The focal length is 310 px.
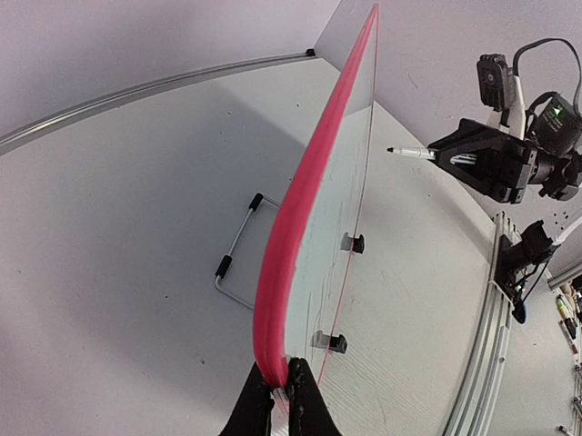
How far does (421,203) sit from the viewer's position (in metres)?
0.611

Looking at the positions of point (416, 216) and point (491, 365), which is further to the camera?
point (416, 216)

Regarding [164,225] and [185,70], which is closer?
[164,225]

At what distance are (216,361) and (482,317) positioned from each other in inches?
19.71

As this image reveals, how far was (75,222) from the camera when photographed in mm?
306

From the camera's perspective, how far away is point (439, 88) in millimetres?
717

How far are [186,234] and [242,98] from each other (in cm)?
32.0

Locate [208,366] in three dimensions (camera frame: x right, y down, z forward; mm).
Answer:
(-76, 158, 285)

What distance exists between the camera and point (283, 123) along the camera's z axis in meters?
0.569

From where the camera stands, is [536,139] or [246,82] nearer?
[536,139]

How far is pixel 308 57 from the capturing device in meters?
0.858

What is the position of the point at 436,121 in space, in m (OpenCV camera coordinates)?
(0.429, -0.254, 0.765)

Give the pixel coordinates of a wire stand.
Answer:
(224, 267)

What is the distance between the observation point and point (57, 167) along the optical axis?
1.081ft

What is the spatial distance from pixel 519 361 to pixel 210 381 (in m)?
0.621

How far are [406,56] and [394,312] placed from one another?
2.227 ft

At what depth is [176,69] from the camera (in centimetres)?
54.2

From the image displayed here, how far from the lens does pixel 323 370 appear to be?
328 millimetres
